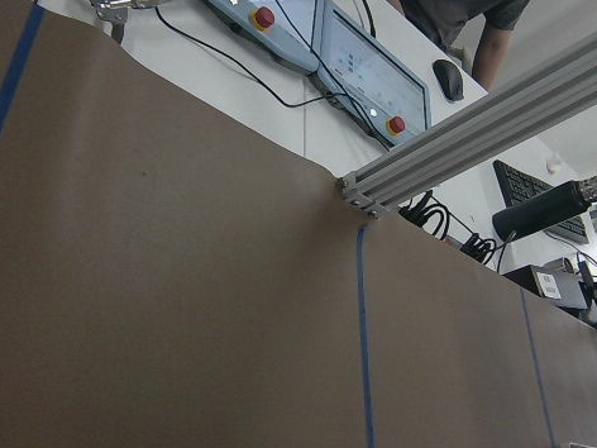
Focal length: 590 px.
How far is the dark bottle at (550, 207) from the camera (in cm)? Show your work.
True size: about 6.6 cm
Edges: (544, 192), (556, 223)
Apparent size = sqrt((556 - 544)^2 + (223 - 192)^2) = 33 px
Depth = focal length * true size / apparent size = 590 * 6.6 / 33 = 118.0 cm
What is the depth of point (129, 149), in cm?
50.8
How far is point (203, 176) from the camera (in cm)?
55.8
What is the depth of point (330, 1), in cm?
105.2
